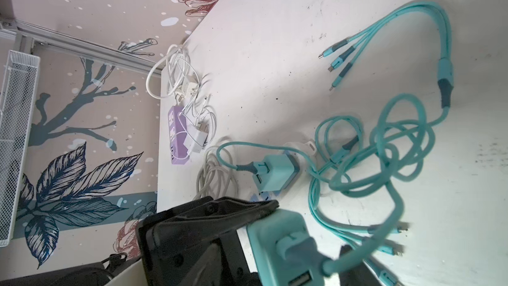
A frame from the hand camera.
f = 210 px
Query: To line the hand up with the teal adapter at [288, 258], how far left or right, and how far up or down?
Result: Right 0.2 inches and down 0.1 inches
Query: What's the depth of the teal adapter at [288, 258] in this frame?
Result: ~3.8 inches
